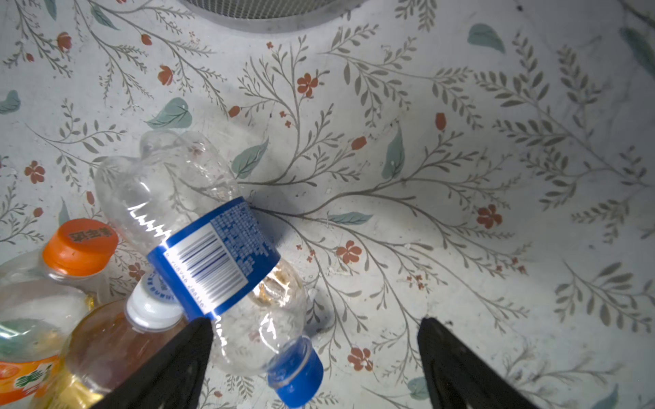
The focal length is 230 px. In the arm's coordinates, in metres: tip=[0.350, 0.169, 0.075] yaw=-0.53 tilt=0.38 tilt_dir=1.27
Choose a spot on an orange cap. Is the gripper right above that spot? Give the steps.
Orange cap: pixel (78, 252)
Going straight down, the gripper lands at: (327, 269)
Error right in the picture ≈ -0.144 m
Error up in the picture ≈ 0.018 m
Picture right, in the arm's axes = (cos(yaw), sin(yaw)) = (cos(-0.53), sin(-0.53)) = (0.863, -0.506)
Picture up, in the arm's axes = (-sin(yaw), cos(yaw)) = (0.506, 0.863)
Move = error right × picture right + error up × picture up = -0.144 × (0.863, -0.506) + 0.018 × (0.506, 0.863) = (-0.115, 0.088) m
New position = tip + move = (0.350, 0.169) + (-0.115, 0.088) = (0.235, 0.257) m
Length of the move = √((-0.115)² + 0.088²) = 0.145 m
Lined up (within 0.02 m)? 0.145 ≥ 0.02, so no
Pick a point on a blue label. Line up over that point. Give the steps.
Blue label: pixel (212, 261)
Going straight down, the gripper lands at: (327, 269)
Error right in the picture ≈ -0.050 m
Error up in the picture ≈ 0.023 m
Picture right, in the arm's axes = (cos(yaw), sin(yaw)) = (cos(-0.53), sin(-0.53)) = (0.863, -0.506)
Picture up, in the arm's axes = (-sin(yaw), cos(yaw)) = (0.506, 0.863)
Move = error right × picture right + error up × picture up = -0.050 × (0.863, -0.506) + 0.023 × (0.506, 0.863) = (-0.032, 0.045) m
New position = tip + move = (0.350, 0.169) + (-0.032, 0.045) = (0.318, 0.214) m
Length of the move = √((-0.032)² + 0.045²) = 0.055 m
Lined up already (within 0.02 m)? 0.055 ≥ 0.02, so no
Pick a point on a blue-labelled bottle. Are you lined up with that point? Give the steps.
Blue-labelled bottle: pixel (174, 203)
Going straight down, the gripper lands at: (327, 269)
Error right in the picture ≈ -0.072 m
Error up in the picture ≈ 0.047 m
Picture right, in the arm's axes = (cos(yaw), sin(yaw)) = (cos(-0.53), sin(-0.53)) = (0.863, -0.506)
Picture up, in the arm's axes = (-sin(yaw), cos(yaw)) = (0.506, 0.863)
Move = error right × picture right + error up × picture up = -0.072 × (0.863, -0.506) + 0.047 × (0.506, 0.863) = (-0.038, 0.077) m
New position = tip + move = (0.350, 0.169) + (-0.038, 0.077) = (0.312, 0.246) m
Length of the move = √((-0.038)² + 0.077²) = 0.086 m
Lined up (within 0.02 m)? 0.086 ≥ 0.02, so no
